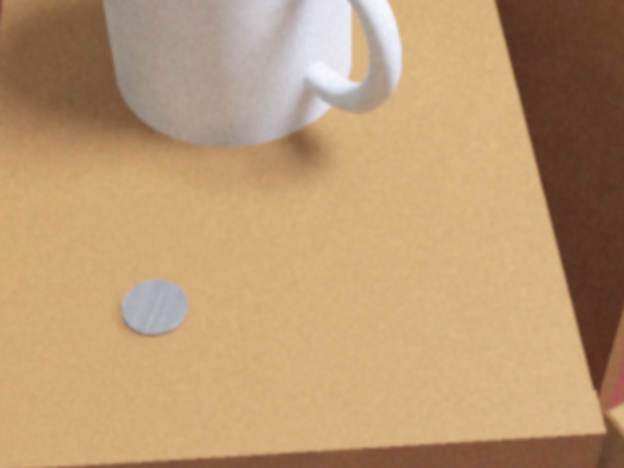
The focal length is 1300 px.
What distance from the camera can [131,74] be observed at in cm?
44.3

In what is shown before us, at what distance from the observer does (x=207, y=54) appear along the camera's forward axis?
0.415 m

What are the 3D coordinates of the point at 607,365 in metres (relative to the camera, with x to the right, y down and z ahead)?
(0.176, 0.078, 0.789)

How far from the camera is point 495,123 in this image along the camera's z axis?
0.454 metres

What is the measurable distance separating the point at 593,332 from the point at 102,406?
46.2 cm

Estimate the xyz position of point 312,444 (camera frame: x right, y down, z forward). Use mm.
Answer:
(0, 60, 374)

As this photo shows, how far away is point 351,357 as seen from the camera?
0.394 m

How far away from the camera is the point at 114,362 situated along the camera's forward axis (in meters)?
0.393

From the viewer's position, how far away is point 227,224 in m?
0.427

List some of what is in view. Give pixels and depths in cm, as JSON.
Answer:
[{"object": "coin", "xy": [155, 308], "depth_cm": 40.3}]

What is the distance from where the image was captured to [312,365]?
392 millimetres

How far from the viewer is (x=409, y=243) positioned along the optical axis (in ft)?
1.381

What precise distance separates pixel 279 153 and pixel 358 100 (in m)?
0.041
